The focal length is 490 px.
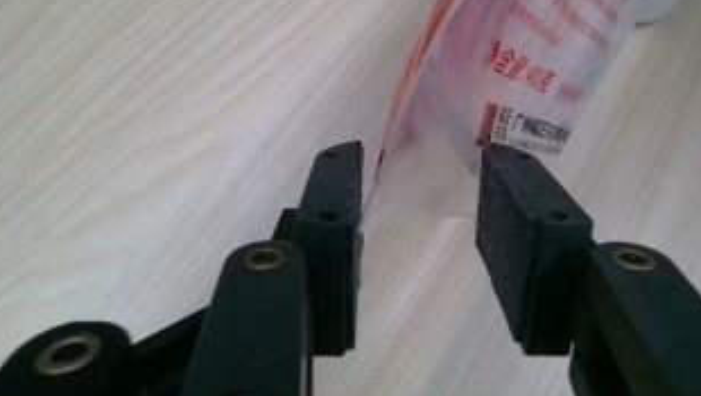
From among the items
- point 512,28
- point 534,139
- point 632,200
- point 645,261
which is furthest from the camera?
point 632,200

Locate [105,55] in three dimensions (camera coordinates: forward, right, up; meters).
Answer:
(0.232, -0.112, 0.065)

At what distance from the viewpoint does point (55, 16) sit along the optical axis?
0.241 m

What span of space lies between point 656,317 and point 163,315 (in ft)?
0.539

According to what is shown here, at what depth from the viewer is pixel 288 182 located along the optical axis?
20.7 cm

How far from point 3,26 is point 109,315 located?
0.501ft

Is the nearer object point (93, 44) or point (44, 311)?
point (44, 311)

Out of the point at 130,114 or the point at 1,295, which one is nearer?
the point at 1,295

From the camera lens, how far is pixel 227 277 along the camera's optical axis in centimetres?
7.3

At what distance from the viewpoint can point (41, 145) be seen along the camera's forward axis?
0.211 metres

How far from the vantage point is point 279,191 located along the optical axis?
0.672 feet

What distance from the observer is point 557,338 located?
8.5 cm

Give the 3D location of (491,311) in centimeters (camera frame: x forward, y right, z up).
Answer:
(18.5, 5.4, -4.3)

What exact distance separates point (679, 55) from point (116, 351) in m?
0.290

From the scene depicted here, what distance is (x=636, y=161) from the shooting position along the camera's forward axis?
0.216m

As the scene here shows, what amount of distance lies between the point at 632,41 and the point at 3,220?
0.986 ft

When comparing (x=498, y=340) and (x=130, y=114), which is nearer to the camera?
(x=498, y=340)

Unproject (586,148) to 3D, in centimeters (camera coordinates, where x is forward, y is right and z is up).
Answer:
(21.8, 10.9, 2.3)

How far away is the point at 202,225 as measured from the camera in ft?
0.650

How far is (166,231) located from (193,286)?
0.025 metres

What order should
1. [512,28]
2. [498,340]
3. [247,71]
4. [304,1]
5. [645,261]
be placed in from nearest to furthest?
[645,261] < [512,28] < [498,340] < [247,71] < [304,1]

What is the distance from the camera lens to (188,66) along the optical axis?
231mm

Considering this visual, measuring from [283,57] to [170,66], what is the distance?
0.168ft
